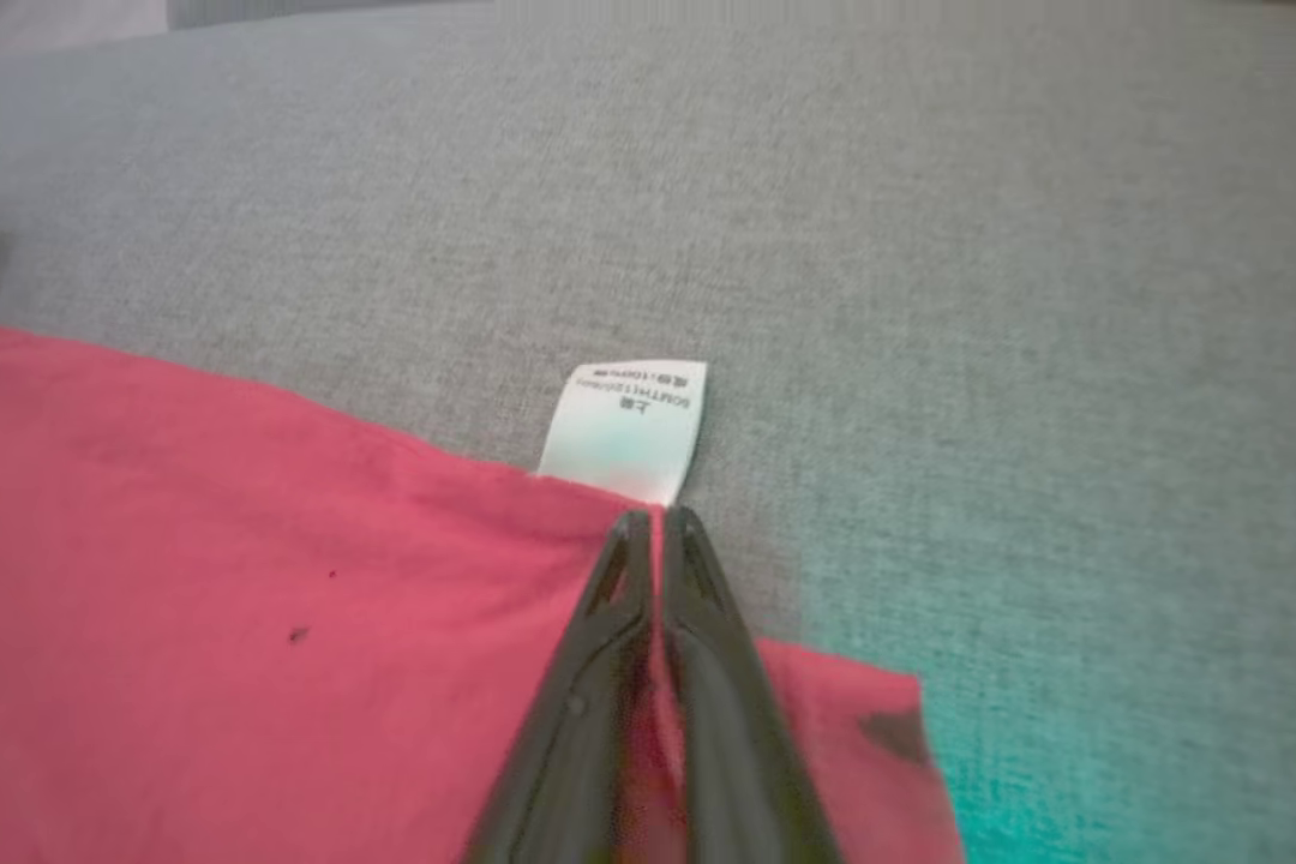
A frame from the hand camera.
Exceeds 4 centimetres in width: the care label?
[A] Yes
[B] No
[B]
